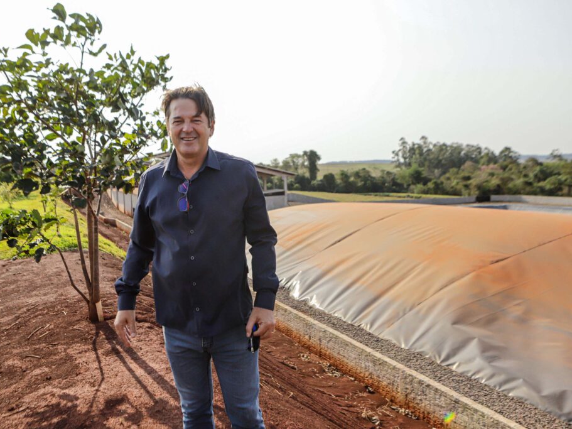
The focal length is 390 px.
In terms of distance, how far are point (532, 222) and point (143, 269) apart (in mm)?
6089

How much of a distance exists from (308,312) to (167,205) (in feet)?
13.7

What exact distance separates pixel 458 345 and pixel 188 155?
357cm

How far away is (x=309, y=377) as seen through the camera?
13.8ft

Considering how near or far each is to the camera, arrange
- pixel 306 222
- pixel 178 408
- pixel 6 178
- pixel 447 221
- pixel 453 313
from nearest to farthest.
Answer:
pixel 178 408, pixel 6 178, pixel 453 313, pixel 447 221, pixel 306 222

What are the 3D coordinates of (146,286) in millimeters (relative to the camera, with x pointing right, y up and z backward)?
(-2254, -1157, -6143)

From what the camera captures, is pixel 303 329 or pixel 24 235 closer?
pixel 24 235

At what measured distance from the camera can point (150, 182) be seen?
168cm

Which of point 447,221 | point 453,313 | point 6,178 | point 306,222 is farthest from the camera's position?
point 306,222

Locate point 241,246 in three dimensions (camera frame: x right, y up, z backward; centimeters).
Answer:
(-19, -14, -166)

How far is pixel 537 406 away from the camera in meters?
3.13

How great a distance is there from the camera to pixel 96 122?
3302 mm

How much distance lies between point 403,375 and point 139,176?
3.19 metres

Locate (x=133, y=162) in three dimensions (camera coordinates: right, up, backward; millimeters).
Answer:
(-1458, 497, -3626)

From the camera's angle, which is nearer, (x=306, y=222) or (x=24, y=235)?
(x=24, y=235)

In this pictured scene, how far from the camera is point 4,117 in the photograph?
3.07m

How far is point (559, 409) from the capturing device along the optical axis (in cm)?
303

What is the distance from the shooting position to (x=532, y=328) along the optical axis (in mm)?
3848

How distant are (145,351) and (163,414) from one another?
997mm

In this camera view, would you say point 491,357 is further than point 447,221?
No

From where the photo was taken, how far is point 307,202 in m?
32.4

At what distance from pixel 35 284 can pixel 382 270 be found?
4790 millimetres

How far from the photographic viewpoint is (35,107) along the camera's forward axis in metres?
3.17
